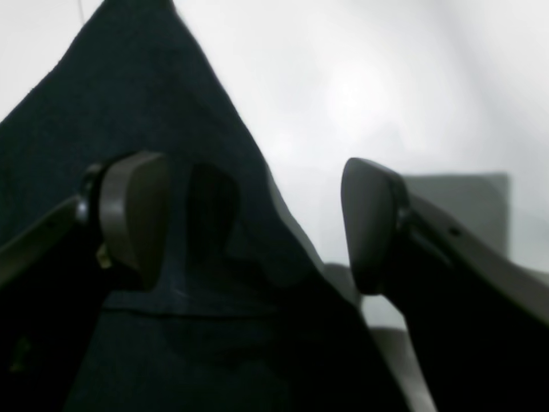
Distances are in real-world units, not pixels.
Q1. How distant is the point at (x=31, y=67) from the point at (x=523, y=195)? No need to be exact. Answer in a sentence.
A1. The vector from the point at (x=523, y=195) to the point at (x=31, y=67) has a length of 23 cm.

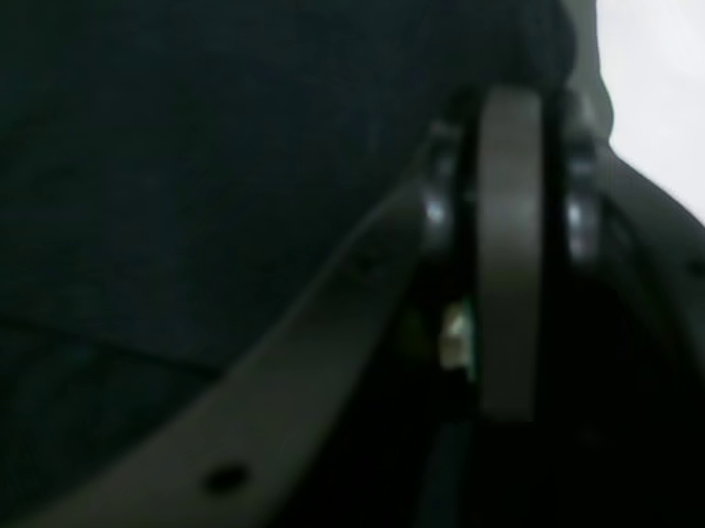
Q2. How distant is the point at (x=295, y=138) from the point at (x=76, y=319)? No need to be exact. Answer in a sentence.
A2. The vector from the point at (x=76, y=319) to the point at (x=295, y=138) has a length of 6 cm.

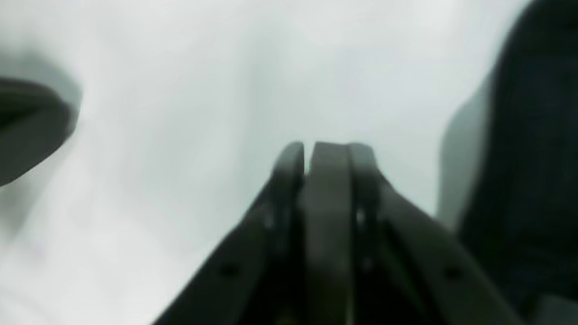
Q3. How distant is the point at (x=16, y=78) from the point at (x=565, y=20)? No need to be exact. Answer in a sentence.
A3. The vector from the point at (x=565, y=20) to the point at (x=16, y=78) has a length of 22 cm.

